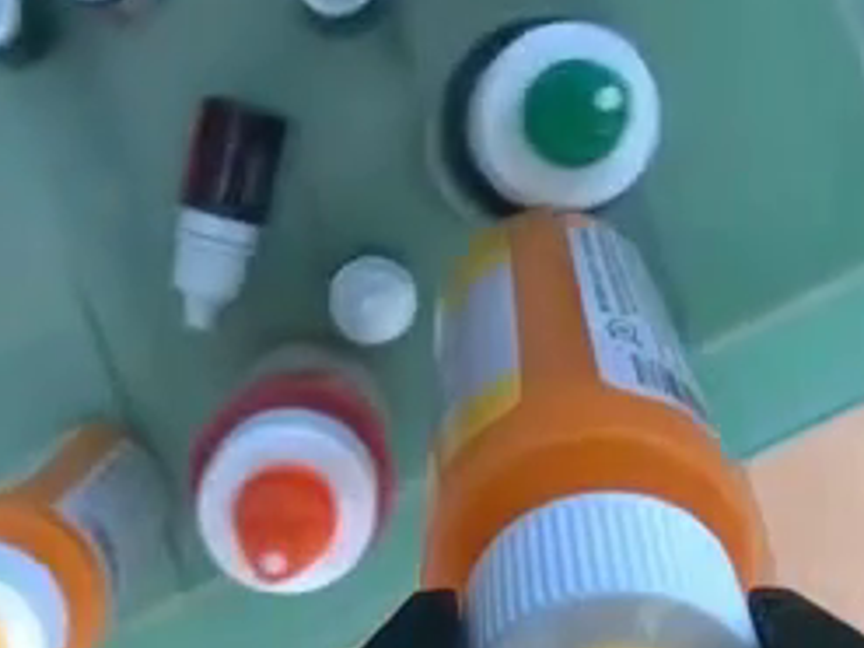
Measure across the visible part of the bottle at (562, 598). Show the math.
Actual size ≈ 2.5 cm
Endpoints: (461, 594), (748, 607)
Size in the image = √((748 - 461)² + (607 - 594)²) = 287 px
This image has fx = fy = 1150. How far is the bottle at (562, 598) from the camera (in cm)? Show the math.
Distance = focal length · actual size / size in the image = 1150 · 2.5 / 287 = 10.0 cm
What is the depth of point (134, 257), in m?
0.26
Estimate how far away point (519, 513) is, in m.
0.11
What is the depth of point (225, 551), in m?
0.17
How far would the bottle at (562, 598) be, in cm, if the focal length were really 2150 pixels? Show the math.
Distance = focal length · actual size / size in the image = 2150 · 2.5 / 287 = 18.7 cm
